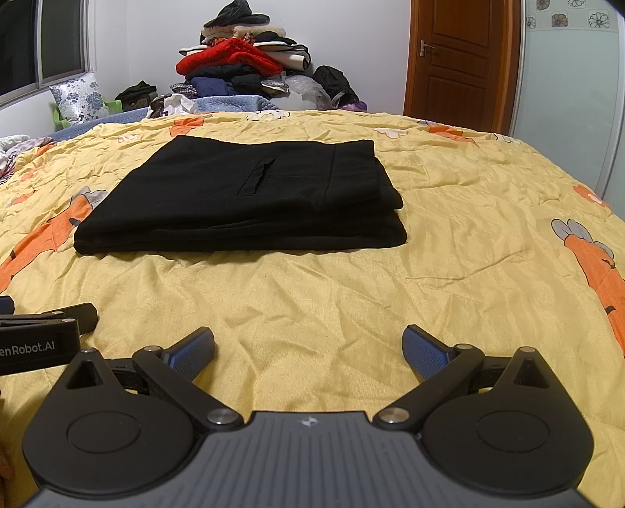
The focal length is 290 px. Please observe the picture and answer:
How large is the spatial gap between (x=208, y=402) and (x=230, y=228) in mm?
133

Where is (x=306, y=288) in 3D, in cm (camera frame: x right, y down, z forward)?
(-0.2, 1.3, 16.5)

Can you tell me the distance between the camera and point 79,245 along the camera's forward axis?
185 millimetres

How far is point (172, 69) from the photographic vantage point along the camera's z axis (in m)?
2.024

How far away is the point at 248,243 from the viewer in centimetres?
18.9

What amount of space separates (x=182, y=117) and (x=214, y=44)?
148.4 cm

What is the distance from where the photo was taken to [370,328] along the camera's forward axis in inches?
5.67

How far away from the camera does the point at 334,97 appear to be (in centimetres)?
184.1

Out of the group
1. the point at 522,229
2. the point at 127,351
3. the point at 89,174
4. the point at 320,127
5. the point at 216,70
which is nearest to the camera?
the point at 127,351

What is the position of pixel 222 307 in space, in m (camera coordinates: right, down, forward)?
(-0.048, 0.024, 0.155)

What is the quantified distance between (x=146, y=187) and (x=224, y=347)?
167 millimetres

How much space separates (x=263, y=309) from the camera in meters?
0.153

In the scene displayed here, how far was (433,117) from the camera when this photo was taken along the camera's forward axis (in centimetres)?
207.4

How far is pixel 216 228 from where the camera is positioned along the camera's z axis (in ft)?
0.594

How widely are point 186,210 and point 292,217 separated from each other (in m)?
0.074

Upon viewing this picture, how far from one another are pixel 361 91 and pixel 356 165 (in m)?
2.331

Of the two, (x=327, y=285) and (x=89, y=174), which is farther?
(x=89, y=174)

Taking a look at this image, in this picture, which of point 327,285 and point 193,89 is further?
point 193,89

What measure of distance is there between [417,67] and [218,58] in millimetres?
1537

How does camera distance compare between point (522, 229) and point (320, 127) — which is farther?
point (320, 127)

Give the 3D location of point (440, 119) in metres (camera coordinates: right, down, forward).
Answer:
(1.118, -1.234, 2.076)

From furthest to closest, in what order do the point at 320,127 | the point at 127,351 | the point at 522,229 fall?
the point at 320,127, the point at 522,229, the point at 127,351

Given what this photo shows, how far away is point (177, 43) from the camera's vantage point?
72.92 inches
